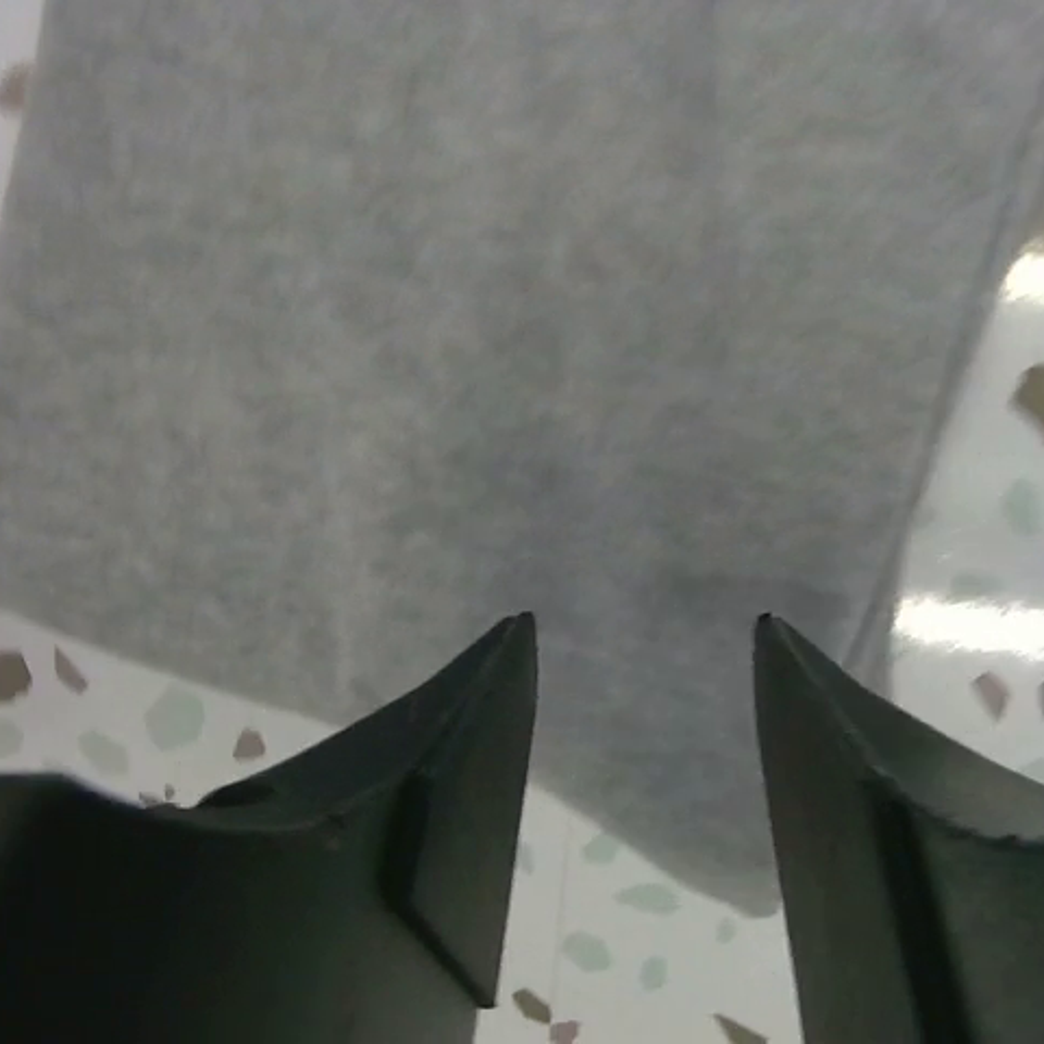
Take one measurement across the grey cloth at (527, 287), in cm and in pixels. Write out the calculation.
Physical size ≈ 22.4 cm
Endpoints: (32, 88), (930, 449)
Size in the image = sqrt((930 - 32)^2 + (449 - 88)^2) = 968 px
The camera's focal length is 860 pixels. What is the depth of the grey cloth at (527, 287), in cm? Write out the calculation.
Distance = focal length * physical size / size in the image = 860 * 22.4 / 968 = 19.9 cm
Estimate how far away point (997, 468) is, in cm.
19.8
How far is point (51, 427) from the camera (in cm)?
21.7
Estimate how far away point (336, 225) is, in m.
0.195
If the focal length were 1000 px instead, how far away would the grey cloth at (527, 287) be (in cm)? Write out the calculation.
Distance = focal length * physical size / size in the image = 1000 * 22.4 / 968 = 23.1 cm
